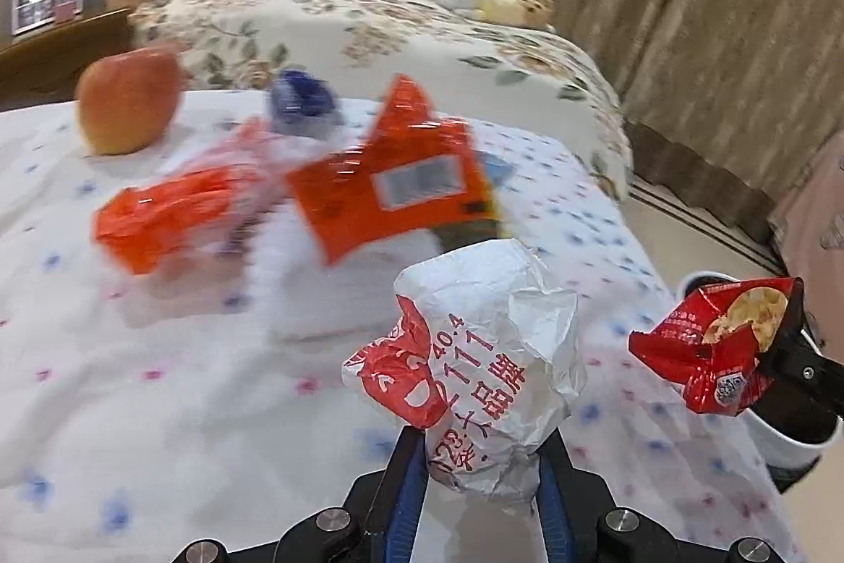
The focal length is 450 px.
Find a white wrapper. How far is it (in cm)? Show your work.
Position in the image: (471, 370)
Endpoints: (426, 449), (540, 261)
Size in the image = sqrt((540 - 426)^2 + (449 - 261)^2) = 220 px
Physical size: about 5.8 cm
Depth = focal length * physical size / size in the image = 450 * 5.8 / 220 = 11.9 cm
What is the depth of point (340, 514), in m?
0.078
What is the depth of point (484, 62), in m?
0.815
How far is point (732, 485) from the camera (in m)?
0.187
